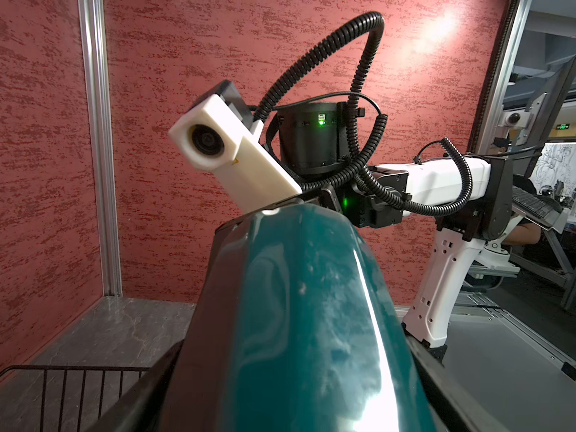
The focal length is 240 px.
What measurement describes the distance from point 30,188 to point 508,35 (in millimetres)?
1115

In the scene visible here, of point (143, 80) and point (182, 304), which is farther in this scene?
point (182, 304)

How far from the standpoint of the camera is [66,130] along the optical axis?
0.55 m

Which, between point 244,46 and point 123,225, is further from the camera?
point 123,225

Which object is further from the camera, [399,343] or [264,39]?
[264,39]

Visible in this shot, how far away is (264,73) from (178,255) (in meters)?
0.54

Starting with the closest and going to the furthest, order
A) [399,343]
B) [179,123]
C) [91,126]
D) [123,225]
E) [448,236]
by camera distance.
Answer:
[399,343] → [179,123] → [448,236] → [91,126] → [123,225]

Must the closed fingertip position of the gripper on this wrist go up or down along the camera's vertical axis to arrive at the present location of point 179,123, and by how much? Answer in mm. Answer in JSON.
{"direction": "up", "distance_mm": 101}

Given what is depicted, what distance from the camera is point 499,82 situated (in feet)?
2.03

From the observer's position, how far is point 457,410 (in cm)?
6.3

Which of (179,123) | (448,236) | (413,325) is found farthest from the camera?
(413,325)

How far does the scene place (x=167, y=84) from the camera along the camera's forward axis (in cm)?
62.6

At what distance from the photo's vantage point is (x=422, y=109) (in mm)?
659

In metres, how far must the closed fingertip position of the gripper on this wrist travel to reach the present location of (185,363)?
0.04

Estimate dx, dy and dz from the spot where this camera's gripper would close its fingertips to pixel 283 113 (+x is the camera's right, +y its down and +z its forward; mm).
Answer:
(-5, -136, 122)

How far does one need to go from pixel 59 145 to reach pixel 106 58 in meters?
0.24

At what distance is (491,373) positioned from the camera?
1.886ft

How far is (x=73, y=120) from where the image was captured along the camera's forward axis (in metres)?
0.56

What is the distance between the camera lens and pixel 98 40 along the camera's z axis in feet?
1.91

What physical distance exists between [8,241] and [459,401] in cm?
67.2

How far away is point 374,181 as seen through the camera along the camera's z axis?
0.771 feet

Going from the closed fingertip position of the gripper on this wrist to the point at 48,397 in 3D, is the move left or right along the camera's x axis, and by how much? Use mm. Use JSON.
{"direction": "left", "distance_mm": 415}

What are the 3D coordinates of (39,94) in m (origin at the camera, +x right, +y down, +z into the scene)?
(-0.483, -0.221, 0.480)

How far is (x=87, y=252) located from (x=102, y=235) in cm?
5.9

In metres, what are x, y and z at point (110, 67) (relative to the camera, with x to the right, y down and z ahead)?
(-0.443, -0.347, 0.613)

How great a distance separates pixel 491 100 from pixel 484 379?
65.3 centimetres

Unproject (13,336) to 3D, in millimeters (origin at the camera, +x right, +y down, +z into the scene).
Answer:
(-525, 215, 476)
